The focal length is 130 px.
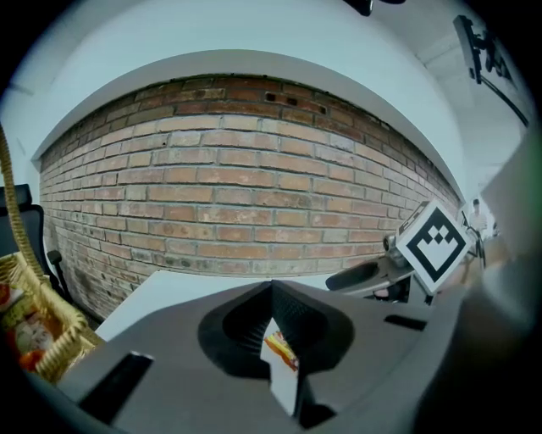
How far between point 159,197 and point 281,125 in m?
0.463

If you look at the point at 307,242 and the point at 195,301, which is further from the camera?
the point at 307,242

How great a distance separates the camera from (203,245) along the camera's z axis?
384mm

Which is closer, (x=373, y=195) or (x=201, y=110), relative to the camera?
(x=201, y=110)

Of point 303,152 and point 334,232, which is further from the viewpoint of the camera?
point 334,232

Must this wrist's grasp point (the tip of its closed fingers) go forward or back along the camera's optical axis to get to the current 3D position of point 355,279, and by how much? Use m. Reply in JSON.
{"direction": "forward", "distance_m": 0.073}

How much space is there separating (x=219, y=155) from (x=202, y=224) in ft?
0.718

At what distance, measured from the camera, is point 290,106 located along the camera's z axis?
0.354 meters

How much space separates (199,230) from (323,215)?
1.379 feet

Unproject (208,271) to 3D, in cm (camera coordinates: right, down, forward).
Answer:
(-21.2, 18.5, 39.9)

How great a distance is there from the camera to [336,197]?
1.406ft

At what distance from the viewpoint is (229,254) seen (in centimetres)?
40.1

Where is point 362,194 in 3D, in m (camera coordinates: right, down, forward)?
(0.368, -0.095, 0.446)

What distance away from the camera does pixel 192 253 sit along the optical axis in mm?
382

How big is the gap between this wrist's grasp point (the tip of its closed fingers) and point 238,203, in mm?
309

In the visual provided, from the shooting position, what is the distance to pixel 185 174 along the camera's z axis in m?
0.344

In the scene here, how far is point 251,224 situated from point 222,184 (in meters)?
0.151

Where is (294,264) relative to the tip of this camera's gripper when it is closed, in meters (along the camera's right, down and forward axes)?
(0.079, 0.112, 0.332)

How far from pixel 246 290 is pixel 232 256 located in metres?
0.339

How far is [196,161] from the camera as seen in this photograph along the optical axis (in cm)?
34.3

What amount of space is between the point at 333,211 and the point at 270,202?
0.231 metres

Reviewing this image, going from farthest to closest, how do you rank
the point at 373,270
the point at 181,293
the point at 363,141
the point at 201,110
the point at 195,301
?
1. the point at 363,141
2. the point at 201,110
3. the point at 181,293
4. the point at 373,270
5. the point at 195,301

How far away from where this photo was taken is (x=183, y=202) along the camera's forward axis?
355mm

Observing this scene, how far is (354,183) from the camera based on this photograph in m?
0.433

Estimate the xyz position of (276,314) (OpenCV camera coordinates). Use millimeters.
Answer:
(5, 82, 94)

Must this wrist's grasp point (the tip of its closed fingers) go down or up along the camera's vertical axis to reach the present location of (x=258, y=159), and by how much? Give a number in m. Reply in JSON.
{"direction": "up", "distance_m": 0.232}

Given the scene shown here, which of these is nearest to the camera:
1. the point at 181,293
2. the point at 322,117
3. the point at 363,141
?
the point at 181,293
